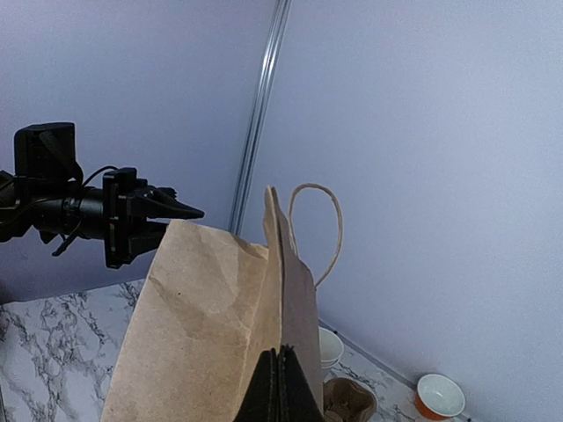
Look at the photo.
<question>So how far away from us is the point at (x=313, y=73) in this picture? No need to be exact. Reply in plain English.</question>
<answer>It's roughly 726 mm from the lens.</answer>
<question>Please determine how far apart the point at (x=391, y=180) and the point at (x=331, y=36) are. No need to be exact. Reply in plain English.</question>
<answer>Best guess: 395 mm.</answer>
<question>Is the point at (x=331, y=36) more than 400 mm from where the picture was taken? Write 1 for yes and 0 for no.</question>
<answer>1</answer>
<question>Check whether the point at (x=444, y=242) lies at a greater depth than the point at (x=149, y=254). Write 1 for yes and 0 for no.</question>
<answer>0</answer>
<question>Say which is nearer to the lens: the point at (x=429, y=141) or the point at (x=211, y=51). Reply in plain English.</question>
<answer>The point at (x=429, y=141).</answer>
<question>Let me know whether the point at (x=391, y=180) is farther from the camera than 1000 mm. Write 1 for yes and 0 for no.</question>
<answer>0</answer>
